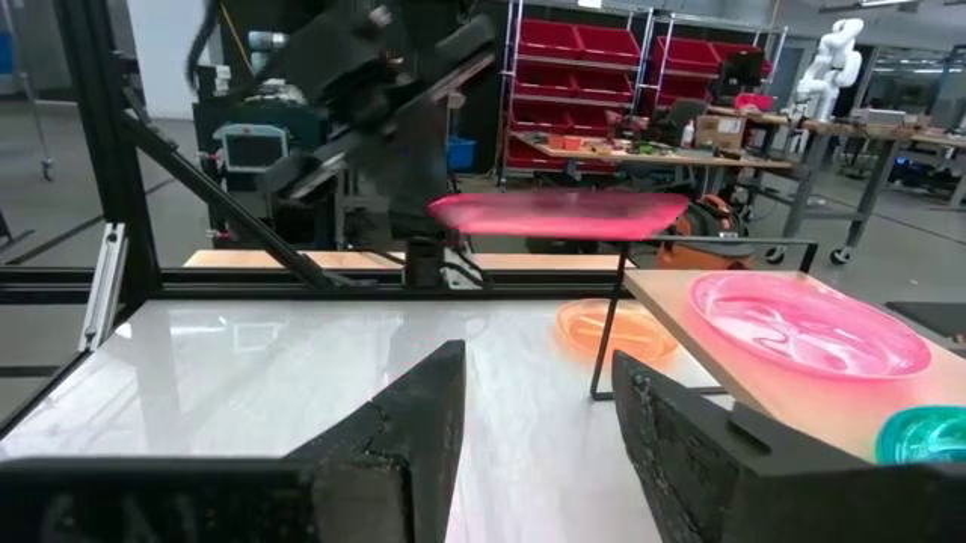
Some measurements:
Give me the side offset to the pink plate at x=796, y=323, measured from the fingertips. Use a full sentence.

To line the gripper up with the pink plate at x=796, y=323, it needs to move 21.8 centimetres right.

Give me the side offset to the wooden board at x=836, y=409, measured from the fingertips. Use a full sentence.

To line the gripper up with the wooden board at x=836, y=409, it needs to move 18.9 centimetres right.

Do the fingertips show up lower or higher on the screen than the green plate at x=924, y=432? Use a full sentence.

In the photo, the fingertips appear higher than the green plate at x=924, y=432.

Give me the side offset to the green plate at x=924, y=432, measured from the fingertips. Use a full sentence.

To line the gripper up with the green plate at x=924, y=432, it needs to move 19.8 centimetres right.

